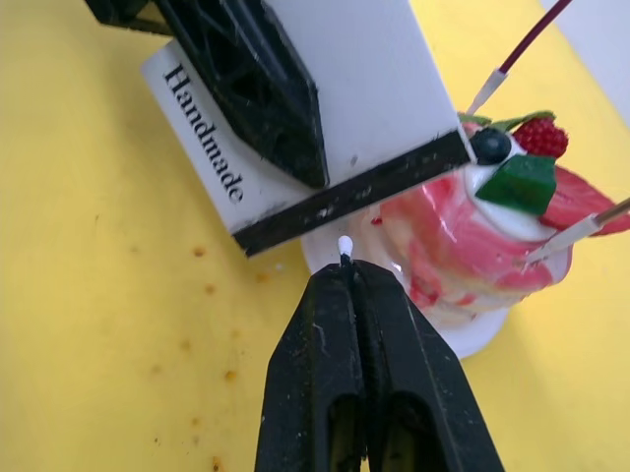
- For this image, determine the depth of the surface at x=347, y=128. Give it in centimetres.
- 11 cm
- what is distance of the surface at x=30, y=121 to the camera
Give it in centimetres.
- 16 cm
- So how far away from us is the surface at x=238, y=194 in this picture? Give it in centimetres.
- 13 cm
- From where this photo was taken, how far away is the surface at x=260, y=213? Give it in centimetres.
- 13 cm
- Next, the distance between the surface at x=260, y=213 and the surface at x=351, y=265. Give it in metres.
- 0.04 m
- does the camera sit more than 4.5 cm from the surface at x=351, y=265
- yep
